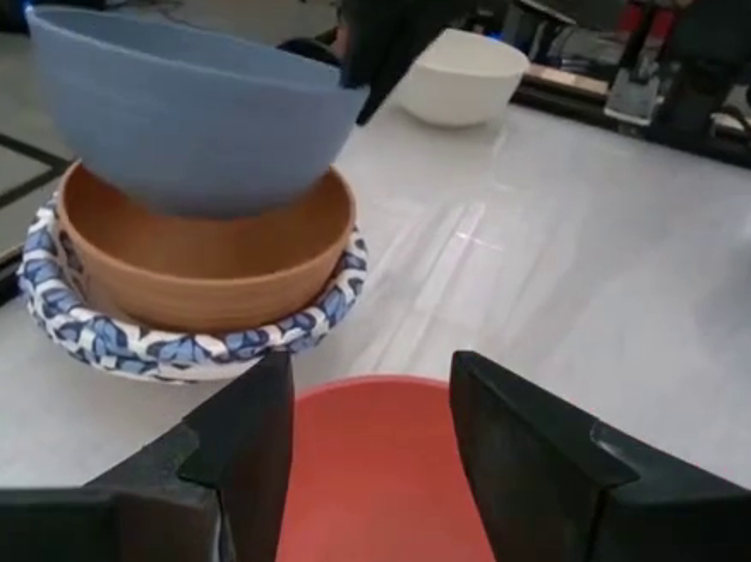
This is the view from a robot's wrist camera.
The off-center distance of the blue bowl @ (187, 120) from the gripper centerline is 2.4 in left.
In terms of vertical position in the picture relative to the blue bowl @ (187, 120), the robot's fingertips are further down.
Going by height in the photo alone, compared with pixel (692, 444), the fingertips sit higher.
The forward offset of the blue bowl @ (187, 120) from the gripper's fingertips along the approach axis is 4.9 in.
